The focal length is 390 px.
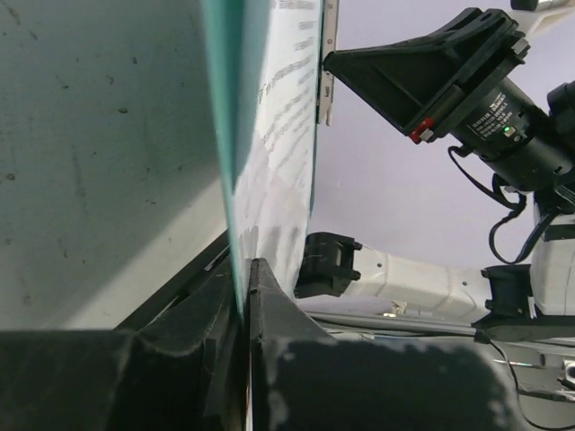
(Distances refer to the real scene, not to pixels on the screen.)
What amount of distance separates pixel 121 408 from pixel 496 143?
33.8 cm

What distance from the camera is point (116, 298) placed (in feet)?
0.931

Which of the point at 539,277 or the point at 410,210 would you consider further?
the point at 410,210

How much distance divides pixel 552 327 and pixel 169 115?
513 millimetres

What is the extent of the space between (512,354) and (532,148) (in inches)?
23.61

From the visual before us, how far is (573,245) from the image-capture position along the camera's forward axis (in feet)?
1.294

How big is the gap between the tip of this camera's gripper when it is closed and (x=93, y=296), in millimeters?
166

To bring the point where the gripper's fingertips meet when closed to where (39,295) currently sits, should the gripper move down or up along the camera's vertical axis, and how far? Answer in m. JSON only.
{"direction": "down", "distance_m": 0.028}

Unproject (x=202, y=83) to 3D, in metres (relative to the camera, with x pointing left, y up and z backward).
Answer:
(0.092, 0.142, -0.415)

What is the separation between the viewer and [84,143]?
246mm

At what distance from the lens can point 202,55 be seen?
0.413 meters

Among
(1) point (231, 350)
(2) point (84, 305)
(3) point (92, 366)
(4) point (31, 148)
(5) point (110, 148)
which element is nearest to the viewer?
(3) point (92, 366)

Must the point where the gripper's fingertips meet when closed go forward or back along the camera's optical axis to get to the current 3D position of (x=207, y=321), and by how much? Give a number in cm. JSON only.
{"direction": "back", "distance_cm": 6.6}

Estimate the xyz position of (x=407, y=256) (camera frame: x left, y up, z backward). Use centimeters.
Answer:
(-25.6, -8.8, -85.3)

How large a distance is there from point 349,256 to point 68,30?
418 millimetres

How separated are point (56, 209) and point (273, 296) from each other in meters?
0.186

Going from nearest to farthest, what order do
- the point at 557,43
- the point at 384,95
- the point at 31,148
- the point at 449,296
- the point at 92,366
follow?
the point at 92,366 < the point at 31,148 < the point at 384,95 < the point at 449,296 < the point at 557,43

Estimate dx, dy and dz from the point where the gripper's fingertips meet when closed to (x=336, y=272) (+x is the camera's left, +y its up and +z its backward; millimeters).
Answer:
(-80, -57, -375)

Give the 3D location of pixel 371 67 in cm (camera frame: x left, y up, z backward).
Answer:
(-6.3, 11.1, -29.8)

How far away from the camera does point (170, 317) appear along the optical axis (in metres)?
0.084

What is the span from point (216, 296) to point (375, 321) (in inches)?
32.98

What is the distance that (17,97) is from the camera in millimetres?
196

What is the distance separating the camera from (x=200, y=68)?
0.410 meters

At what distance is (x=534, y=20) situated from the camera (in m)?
0.280

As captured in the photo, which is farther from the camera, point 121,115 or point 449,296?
point 449,296

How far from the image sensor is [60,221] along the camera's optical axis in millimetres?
228

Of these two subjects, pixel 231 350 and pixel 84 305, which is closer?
pixel 231 350
